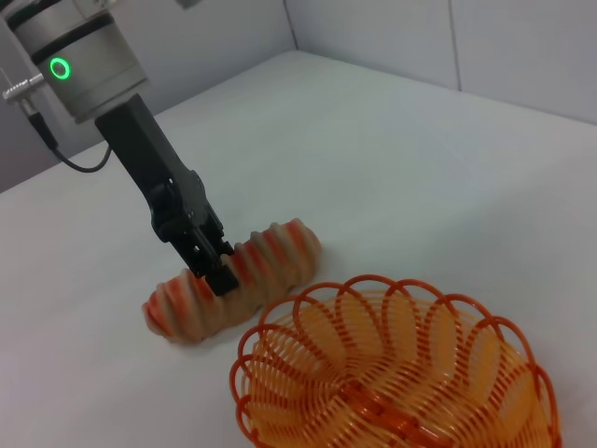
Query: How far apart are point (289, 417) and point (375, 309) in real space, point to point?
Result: 92 mm.
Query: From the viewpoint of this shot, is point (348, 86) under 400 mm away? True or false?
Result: False.
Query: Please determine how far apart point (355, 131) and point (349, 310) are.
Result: 336 mm.
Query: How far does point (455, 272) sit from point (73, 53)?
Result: 300 mm.
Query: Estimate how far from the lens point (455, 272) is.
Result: 427 mm.
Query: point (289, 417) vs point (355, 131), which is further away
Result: Point (355, 131).
